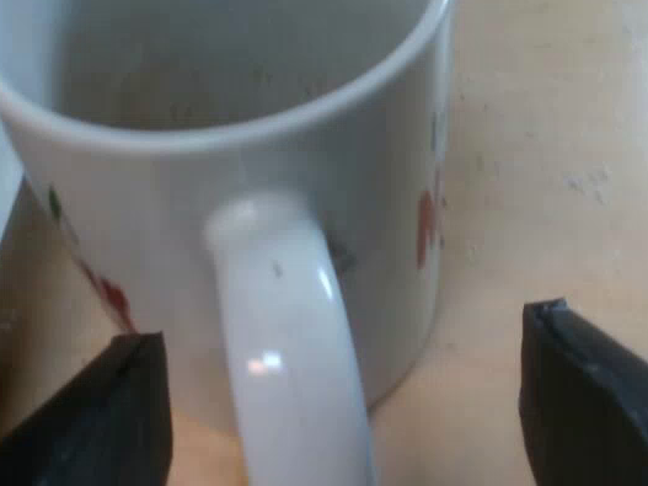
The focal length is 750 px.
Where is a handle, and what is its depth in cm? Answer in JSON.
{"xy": [293, 362], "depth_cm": 9.5}
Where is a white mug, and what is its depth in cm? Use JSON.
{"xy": [213, 73], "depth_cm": 17.5}
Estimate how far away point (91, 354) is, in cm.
18.9
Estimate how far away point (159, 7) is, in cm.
16.0
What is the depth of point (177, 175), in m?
0.104
